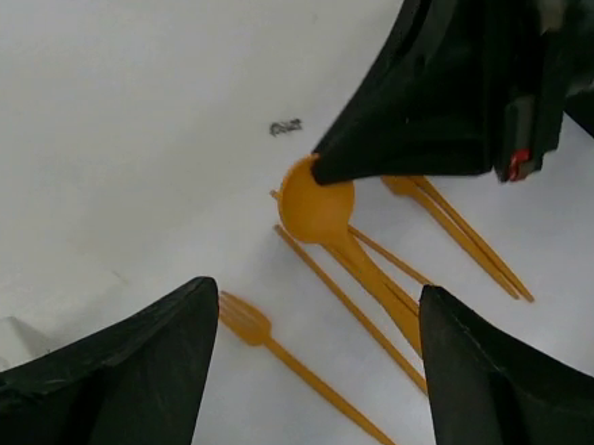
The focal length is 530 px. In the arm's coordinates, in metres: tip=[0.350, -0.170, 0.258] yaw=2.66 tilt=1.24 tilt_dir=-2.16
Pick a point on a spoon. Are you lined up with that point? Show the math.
Spoon: at (314, 210)
Going straight down, the gripper lands at: (227, 372)
Error right in the picture ~ 0.020 m
Error up in the picture ~ 0.061 m
Picture right, in the arm's axes = (cos(yaw), sin(yaw)) = (cos(2.66), sin(2.66)) = (-0.886, 0.463)
Picture up, in the arm's axes = (-sin(yaw), cos(yaw)) = (-0.463, -0.886)
Move = error right * picture right + error up * picture up = 0.020 * (-0.886, 0.463) + 0.061 * (-0.463, -0.886) = (-0.046, -0.045) m
New position = tip + move = (0.350, -0.170) + (-0.046, -0.045) = (0.304, -0.215) m
Distance to move = sqrt((-0.046)**2 + (-0.045)**2) = 0.064 m
Lined up (within 0.02 m)? 0.064 >= 0.02, so no
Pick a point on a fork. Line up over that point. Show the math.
Fork: at (238, 314)
Going straight down, the gripper lands at: (227, 372)
Error right in the picture ~ 0.004 m
Error up in the picture ~ 0.039 m
Picture right, in the arm's axes = (cos(yaw), sin(yaw)) = (cos(2.66), sin(2.66)) = (-0.886, 0.463)
Picture up, in the arm's axes = (-sin(yaw), cos(yaw)) = (-0.463, -0.886)
Move = error right * picture right + error up * picture up = 0.004 * (-0.886, 0.463) + 0.039 * (-0.463, -0.886) = (-0.022, -0.033) m
New position = tip + move = (0.350, -0.170) + (-0.022, -0.033) = (0.328, -0.203) m
Distance to move = sqrt((-0.022)**2 + (-0.033)**2) = 0.040 m
Already lined up (within 0.02 m)? 0.040 >= 0.02, so no
